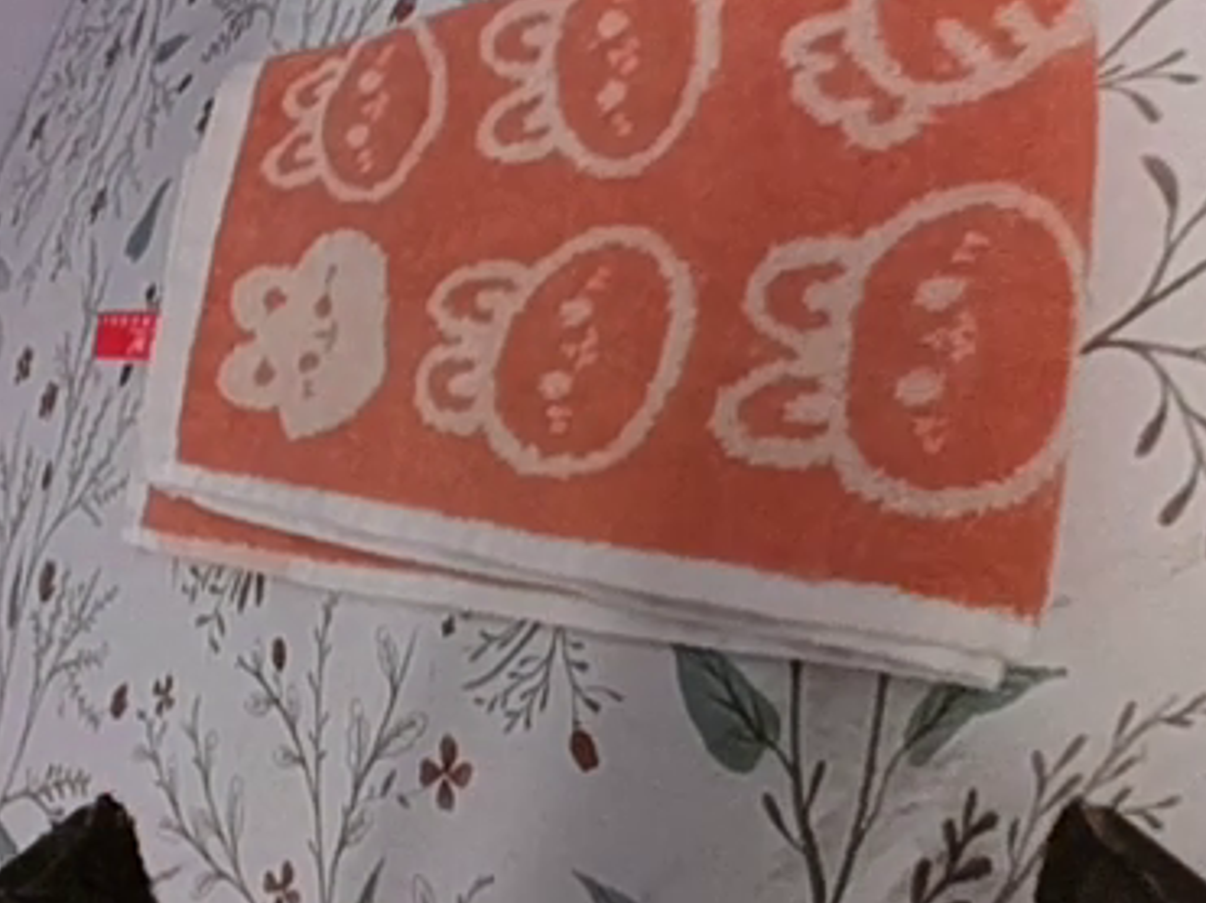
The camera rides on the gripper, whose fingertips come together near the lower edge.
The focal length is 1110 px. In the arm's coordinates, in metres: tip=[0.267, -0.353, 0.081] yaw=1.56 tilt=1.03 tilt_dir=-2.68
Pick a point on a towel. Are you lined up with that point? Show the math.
Towel: at (632, 300)
Going straight down, the gripper lands at: (907, 833)
Error right in the picture ≈ -0.038 m
Error up in the picture ≈ 0.094 m
Picture right, in the arm's axes = (cos(yaw), sin(yaw)) = (cos(1.56), sin(1.56)) = (0.011, 1.000)
Picture up, in the arm's axes = (-sin(yaw), cos(yaw)) = (-1.000, 0.011)
Move = error right · picture right + error up · picture up = -0.038 · (0.011, 1.000) + 0.094 · (-1.000, 0.011) = (-0.094, -0.037) m
Goal = tip + move = (0.267, -0.353) + (-0.094, -0.037) = (0.173, -0.390) m
Distance to move = √((-0.094)² + (-0.037)²) = 0.101 m
Lined up (within 0.02 m)? 0.101 ≥ 0.02, so no
